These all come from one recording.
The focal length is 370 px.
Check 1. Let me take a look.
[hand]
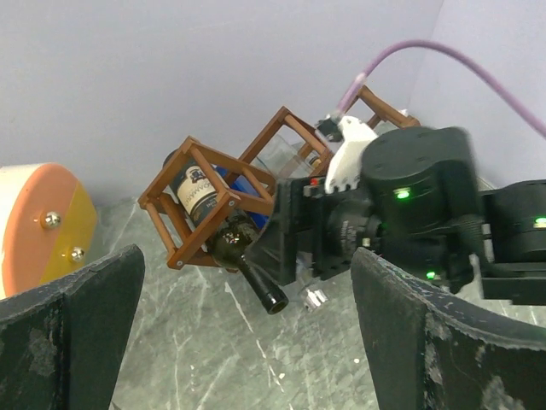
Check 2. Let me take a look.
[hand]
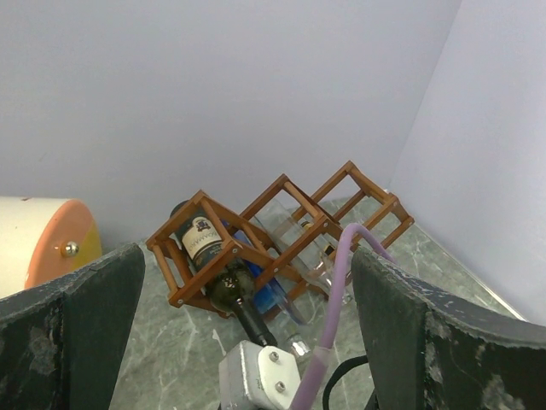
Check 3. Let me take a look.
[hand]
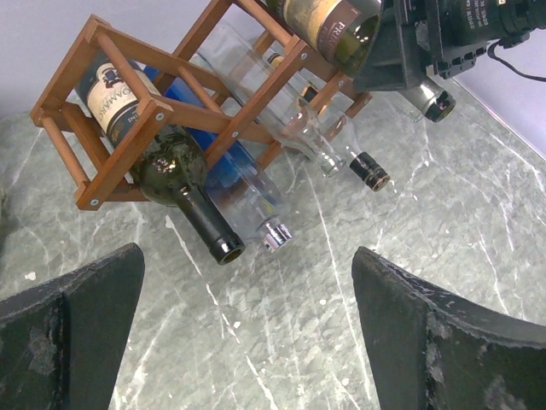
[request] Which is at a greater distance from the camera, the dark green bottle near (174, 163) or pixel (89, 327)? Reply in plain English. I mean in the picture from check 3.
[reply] The dark green bottle near (174, 163) is farther.
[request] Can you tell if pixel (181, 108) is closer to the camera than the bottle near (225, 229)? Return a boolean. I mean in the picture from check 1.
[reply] False
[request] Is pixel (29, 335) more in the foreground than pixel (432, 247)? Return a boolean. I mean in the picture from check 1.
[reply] True
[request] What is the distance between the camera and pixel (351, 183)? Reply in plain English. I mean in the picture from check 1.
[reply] Roughly 35.2 centimeters from the viewpoint.
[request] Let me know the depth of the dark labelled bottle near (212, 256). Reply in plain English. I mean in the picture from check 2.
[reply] About 53.6 centimeters from the camera.
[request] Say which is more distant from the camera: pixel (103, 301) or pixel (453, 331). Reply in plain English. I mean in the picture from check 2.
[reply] Pixel (103, 301) is more distant.
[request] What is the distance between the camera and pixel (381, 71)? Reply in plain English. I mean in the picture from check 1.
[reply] Approximately 87.1 centimeters.
